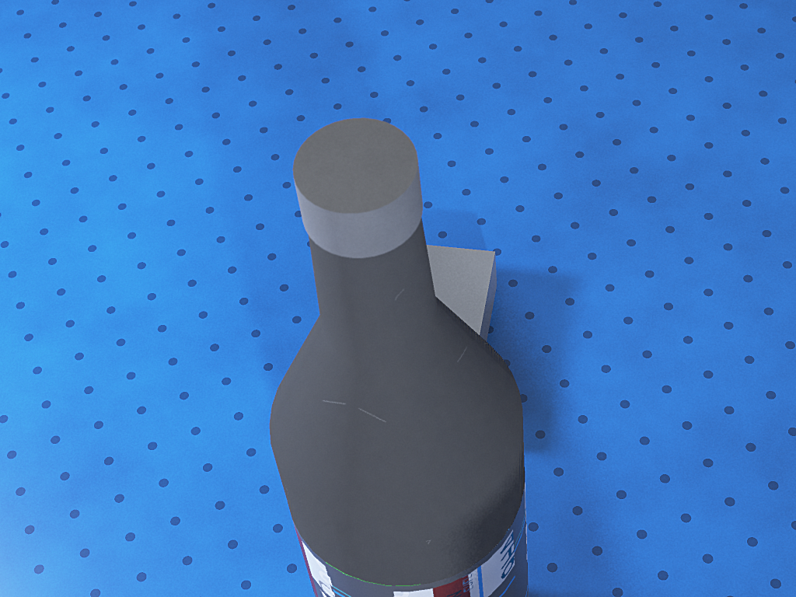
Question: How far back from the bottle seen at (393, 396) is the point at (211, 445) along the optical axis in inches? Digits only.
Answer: 10

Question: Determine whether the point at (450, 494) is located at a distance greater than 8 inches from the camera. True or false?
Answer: True

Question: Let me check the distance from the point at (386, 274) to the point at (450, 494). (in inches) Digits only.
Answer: 3

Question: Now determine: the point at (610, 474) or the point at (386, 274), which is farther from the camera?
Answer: point at (610, 474)

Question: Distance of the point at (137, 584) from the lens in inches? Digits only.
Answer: 25

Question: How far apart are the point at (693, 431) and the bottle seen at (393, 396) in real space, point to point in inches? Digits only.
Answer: 11

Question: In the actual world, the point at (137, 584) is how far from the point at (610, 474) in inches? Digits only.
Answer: 8

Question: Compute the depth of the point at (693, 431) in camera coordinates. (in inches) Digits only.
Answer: 26

